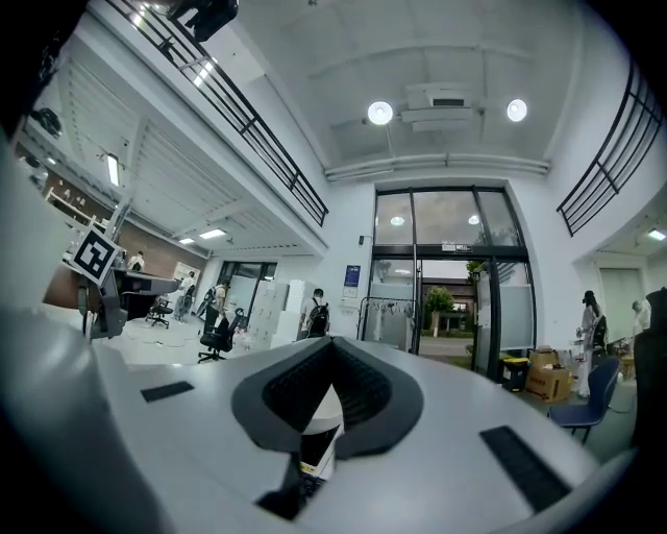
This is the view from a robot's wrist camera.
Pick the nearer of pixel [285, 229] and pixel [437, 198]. Pixel [285, 229].
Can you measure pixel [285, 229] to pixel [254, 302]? I get 176 cm.
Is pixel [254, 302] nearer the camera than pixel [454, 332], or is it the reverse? It looks like pixel [454, 332] is nearer.
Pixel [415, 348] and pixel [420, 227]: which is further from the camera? The more distant is pixel [420, 227].
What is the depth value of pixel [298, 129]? The camera is 257 cm from pixel [298, 129].
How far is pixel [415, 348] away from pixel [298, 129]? My estimate is 449 cm.
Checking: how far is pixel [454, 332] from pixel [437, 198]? Close to 271 cm.
